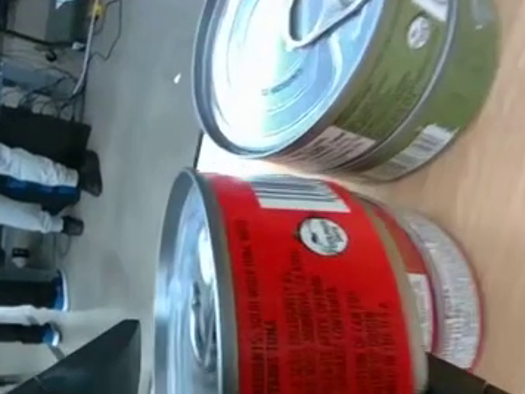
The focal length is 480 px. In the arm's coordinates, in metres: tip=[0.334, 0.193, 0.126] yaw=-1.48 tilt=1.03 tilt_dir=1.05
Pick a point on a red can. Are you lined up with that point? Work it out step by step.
Red can: at (292, 363)
Going straight down, the gripper lands at: (448, 343)
Gap right in the picture: about 0.029 m (measured in the arm's xy plane; from this camera angle, the point appears left of the landing spot)
Gap up in the picture: about -0.004 m
Picture right, in the arm's axes = (cos(yaw), sin(yaw)) = (cos(-1.48), sin(-1.48)) = (0.091, -0.996)
Picture up, in the arm's axes = (-sin(yaw), cos(yaw)) = (0.996, 0.091)
Move = gap right * picture right + gap up * picture up = 0.029 * (0.091, -0.996) + (-0.004) * (0.996, 0.091) = (-0.001, -0.029) m
New position = tip + move = (0.334, 0.193) + (-0.001, -0.029) = (0.333, 0.164) m
Distance to move = sqrt((-0.001)^2 + (-0.029)^2) = 0.029 m
Lined up (within 0.02 m)? 0.029 >= 0.02, so no
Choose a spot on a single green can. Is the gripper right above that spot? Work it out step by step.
Single green can: at (351, 73)
Going straight down, the gripper lands at: (448, 343)
Gap right in the picture: about 0.014 m (measured in the arm's xy plane; from this camera angle, the point appears left of the landing spot)
Gap up in the picture: about 0.070 m
Picture right, in the arm's axes = (cos(yaw), sin(yaw)) = (cos(-1.48), sin(-1.48)) = (0.091, -0.996)
Picture up, in the arm's axes = (-sin(yaw), cos(yaw)) = (0.996, 0.091)
Move = gap right * picture right + gap up * picture up = 0.014 * (0.091, -0.996) + 0.070 * (0.996, 0.091) = (0.071, -0.008) m
New position = tip + move = (0.334, 0.193) + (0.071, -0.008) = (0.405, 0.185) m
Distance to move = sqrt(0.071^2 + (-0.008)^2) = 0.071 m
Lined up (within 0.02 m)? 0.071 >= 0.02, so no
